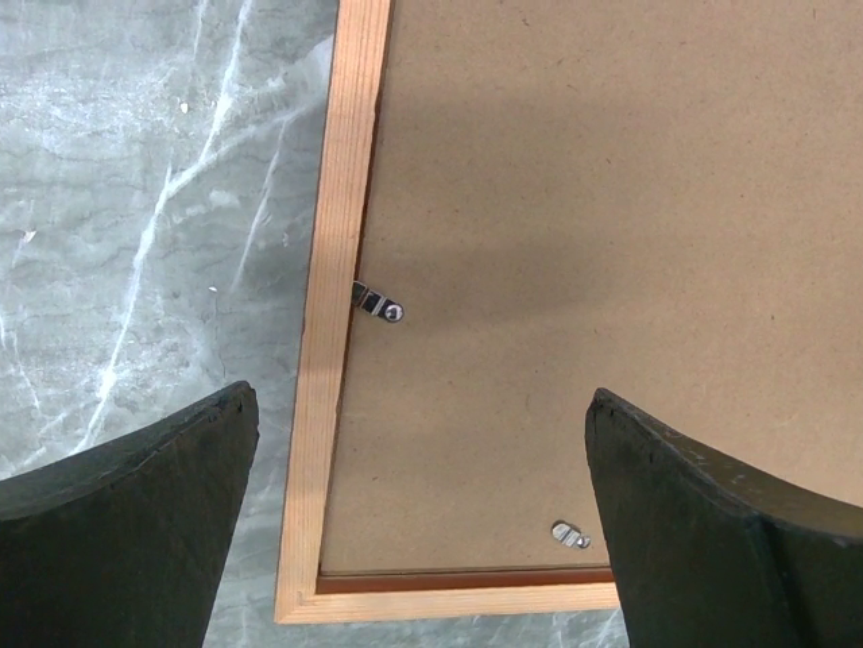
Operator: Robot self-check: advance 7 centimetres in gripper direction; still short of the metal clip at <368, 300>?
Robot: No.
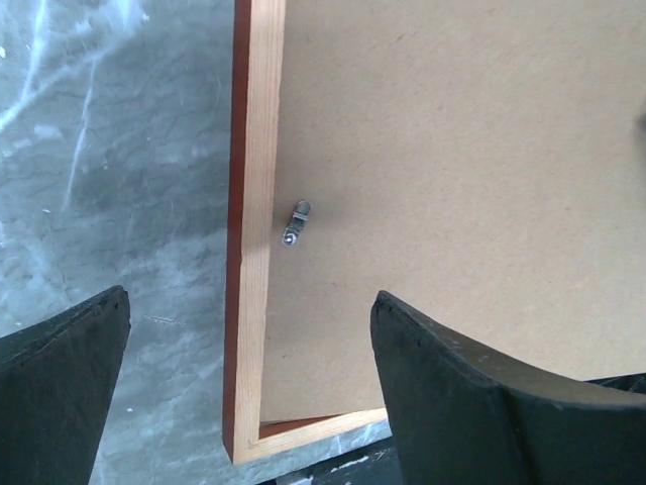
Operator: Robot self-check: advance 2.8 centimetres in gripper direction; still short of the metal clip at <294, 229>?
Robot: Yes.
